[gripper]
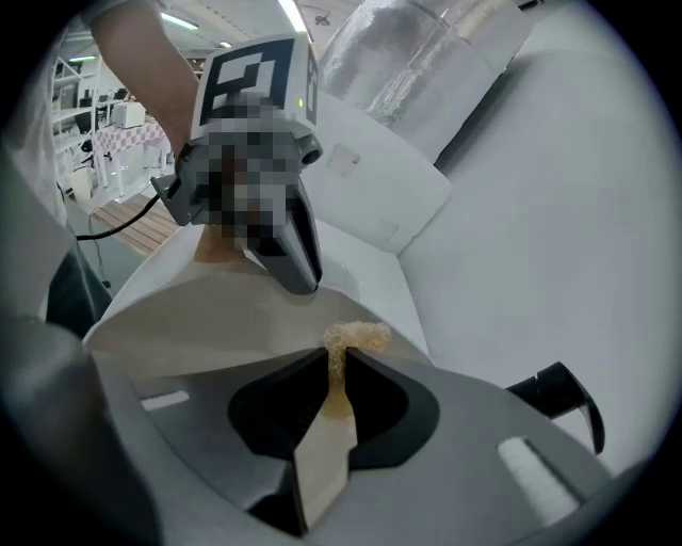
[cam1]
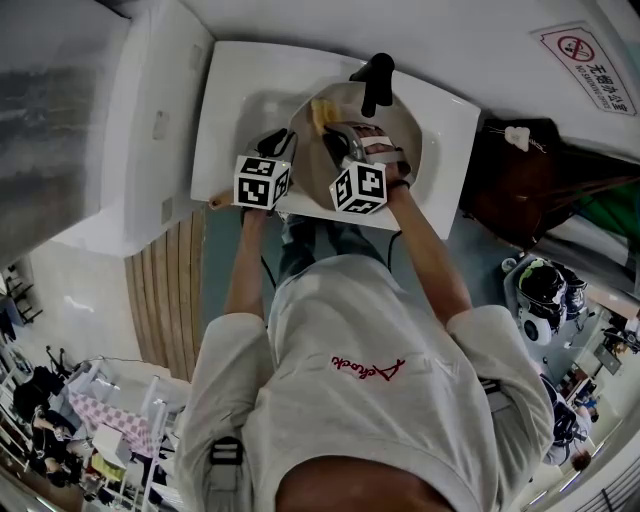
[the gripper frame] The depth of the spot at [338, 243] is 13 inches.
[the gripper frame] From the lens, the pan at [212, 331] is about 5 inches away.
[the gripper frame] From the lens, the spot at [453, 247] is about 11 inches away.
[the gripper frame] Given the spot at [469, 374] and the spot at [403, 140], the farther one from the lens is the spot at [403, 140].
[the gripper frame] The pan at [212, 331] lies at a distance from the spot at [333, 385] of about 4 inches.
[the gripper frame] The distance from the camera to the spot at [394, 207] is 14 inches.
